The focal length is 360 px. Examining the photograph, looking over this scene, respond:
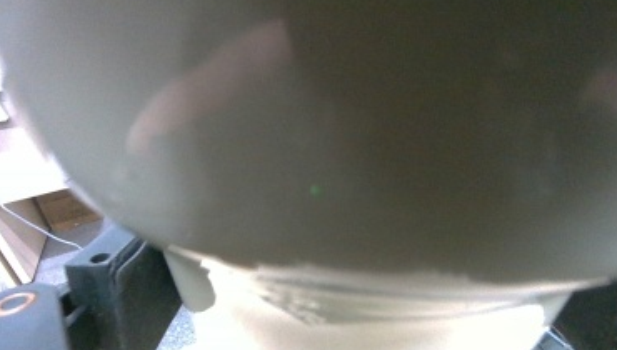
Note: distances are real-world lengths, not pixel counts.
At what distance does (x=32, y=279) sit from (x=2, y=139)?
550mm

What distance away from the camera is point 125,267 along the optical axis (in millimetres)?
70

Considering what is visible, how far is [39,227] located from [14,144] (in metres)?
0.477

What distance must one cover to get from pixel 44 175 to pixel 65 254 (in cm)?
40.9

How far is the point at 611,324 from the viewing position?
6.7cm

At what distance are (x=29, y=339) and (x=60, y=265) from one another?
1.683 metres

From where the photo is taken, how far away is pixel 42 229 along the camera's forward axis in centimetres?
152.8

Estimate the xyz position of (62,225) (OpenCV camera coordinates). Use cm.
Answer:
(-109.9, 22.8, 165.7)

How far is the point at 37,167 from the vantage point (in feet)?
4.053

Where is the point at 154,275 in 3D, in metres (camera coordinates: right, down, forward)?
(-0.033, 0.021, 0.078)

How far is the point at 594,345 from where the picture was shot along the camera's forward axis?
0.231 feet

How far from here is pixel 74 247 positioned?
153.4cm

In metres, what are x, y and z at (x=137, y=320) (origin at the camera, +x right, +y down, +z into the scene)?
(-0.035, 0.030, 0.075)

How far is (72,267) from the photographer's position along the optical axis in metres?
0.068

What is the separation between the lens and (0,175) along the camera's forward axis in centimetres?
120.2

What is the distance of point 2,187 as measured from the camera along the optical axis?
1.219 metres
